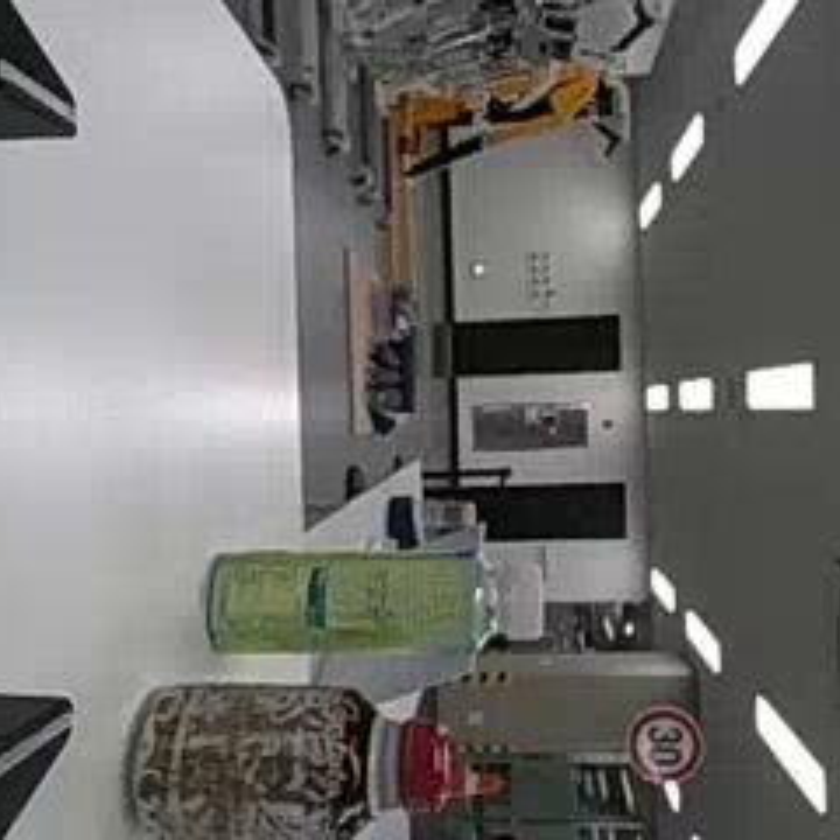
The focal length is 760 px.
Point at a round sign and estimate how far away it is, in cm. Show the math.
Position in the image: (666, 743)
Edge pixels: (665, 705), (665, 782)
Size in pixels = 782 - 705 = 77 px
True size ≈ 45.9 cm
Distance = focal length * true size / size in pixels = 760 * 45.9 / 77 = 453.0 cm
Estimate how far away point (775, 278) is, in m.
5.376
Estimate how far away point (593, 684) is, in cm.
811.1
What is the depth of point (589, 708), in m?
8.091
